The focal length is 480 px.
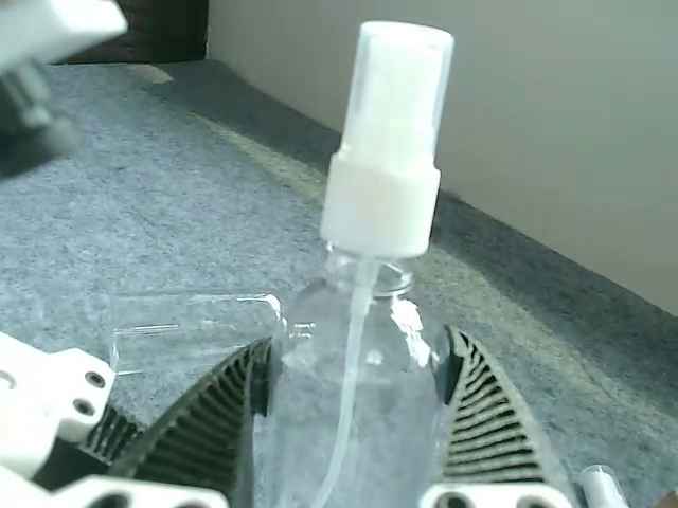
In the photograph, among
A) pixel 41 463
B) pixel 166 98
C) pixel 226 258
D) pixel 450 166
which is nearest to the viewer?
pixel 41 463

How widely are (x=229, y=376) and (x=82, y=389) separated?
0.123 feet

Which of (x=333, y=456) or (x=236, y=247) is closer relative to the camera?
(x=333, y=456)

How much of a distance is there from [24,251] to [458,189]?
0.385 meters

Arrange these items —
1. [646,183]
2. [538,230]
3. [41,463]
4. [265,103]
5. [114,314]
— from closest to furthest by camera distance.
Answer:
[41,463], [114,314], [646,183], [538,230], [265,103]

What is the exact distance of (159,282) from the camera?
0.308 m

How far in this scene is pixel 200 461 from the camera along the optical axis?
0.080m

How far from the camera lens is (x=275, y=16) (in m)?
0.593

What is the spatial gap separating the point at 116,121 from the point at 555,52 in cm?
42.0

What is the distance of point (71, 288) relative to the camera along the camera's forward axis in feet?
0.942

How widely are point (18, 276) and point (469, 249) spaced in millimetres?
336

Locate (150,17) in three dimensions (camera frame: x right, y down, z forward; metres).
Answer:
(-0.256, -0.303, 0.611)

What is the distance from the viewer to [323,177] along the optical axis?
48.2cm

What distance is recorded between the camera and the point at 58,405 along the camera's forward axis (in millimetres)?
102

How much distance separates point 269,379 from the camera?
4.26 inches

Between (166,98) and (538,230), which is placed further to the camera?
(166,98)

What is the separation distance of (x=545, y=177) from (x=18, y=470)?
0.446m

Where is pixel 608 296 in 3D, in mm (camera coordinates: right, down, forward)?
(219, 36, 410)

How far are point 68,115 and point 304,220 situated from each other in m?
0.268

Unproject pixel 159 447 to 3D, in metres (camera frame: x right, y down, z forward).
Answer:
(-0.032, 0.032, 0.079)

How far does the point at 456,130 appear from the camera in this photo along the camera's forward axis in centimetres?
48.8

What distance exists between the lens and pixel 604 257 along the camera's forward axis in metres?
0.432
